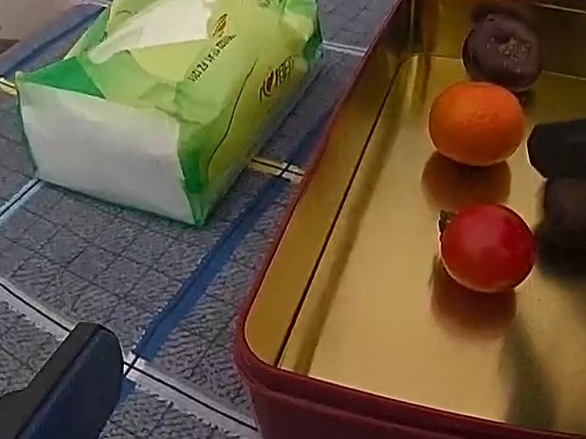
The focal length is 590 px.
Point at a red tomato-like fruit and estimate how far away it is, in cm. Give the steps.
Pixel: (486, 243)
Opposite edges: (439, 248), (535, 248)
Apparent span = 535 - 439 = 96 px
True span: about 3.1 cm
Depth = focal length * true span / apparent span = 590 * 3.1 / 96 = 19.1 cm
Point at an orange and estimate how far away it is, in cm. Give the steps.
Pixel: (476, 124)
Opposite edges: (477, 81), (477, 165)
Apparent span = 165 - 81 = 84 px
True span: about 3.4 cm
Depth = focal length * true span / apparent span = 590 * 3.4 / 84 = 23.9 cm
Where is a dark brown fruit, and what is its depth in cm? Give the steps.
Pixel: (502, 50)
Opposite edges: (467, 37), (542, 62)
Apparent span = sqrt((542 - 467)^2 + (62 - 37)^2) = 79 px
True span: about 4.0 cm
Depth = focal length * true span / apparent span = 590 * 4.0 / 79 = 29.9 cm
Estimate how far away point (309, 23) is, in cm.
27.6
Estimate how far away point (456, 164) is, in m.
0.250
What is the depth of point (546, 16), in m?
0.290
